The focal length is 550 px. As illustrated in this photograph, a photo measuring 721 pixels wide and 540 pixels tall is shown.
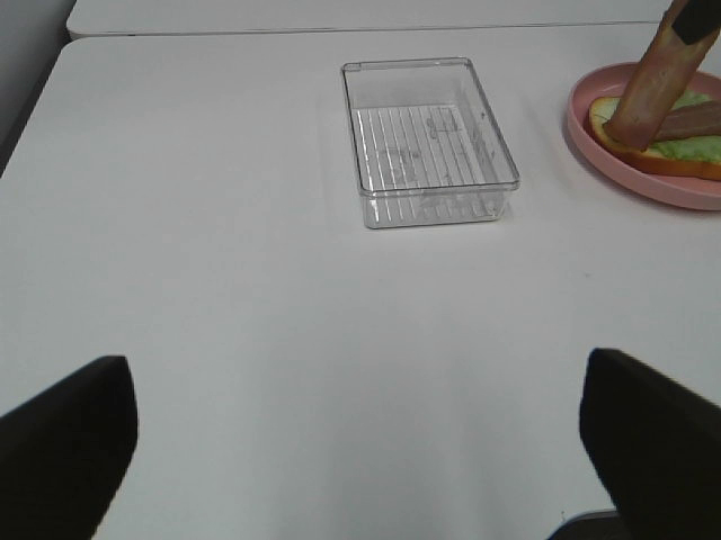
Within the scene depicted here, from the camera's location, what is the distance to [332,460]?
1.163 feet

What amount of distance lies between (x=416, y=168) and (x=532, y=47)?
0.269 metres

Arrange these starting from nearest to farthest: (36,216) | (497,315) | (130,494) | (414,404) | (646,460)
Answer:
(646,460) → (130,494) → (414,404) → (497,315) → (36,216)

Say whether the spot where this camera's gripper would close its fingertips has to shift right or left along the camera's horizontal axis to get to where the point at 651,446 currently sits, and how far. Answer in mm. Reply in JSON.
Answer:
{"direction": "right", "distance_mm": 51}

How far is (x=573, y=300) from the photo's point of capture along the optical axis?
44.0 cm

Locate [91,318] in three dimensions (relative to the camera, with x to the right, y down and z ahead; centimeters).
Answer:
(-19.9, 5.5, 41.9)

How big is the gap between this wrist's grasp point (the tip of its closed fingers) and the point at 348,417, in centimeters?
26.6

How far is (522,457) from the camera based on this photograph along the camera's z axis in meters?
0.359

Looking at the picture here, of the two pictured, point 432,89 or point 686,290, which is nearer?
point 686,290

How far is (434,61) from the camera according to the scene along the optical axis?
1.861 ft

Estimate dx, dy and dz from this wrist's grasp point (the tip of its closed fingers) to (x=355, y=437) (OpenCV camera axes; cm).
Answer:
(-0.2, 9.4, 24.4)

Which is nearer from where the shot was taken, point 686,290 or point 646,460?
point 646,460

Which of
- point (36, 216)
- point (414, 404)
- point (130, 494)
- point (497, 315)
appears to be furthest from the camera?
point (36, 216)

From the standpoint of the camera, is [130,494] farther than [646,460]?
Yes

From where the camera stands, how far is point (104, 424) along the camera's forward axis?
4.18 inches

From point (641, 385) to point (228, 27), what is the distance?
2.289 ft

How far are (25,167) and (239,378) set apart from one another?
31.4 centimetres

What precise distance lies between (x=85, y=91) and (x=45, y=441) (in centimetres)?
60.3

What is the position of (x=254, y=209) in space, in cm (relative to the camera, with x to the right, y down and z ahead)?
(-9.3, -3.2, 49.6)

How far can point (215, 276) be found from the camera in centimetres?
44.8

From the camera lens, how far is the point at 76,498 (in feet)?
0.318

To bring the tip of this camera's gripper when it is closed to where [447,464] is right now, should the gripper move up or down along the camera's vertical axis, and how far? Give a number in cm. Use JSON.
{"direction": "down", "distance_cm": 10.7}

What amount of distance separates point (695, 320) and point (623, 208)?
0.120 meters

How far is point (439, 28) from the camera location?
0.706 meters

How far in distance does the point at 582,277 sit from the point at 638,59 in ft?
1.182

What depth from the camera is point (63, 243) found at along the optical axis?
467mm

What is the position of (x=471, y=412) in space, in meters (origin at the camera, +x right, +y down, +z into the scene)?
(0.077, 0.113, 0.377)
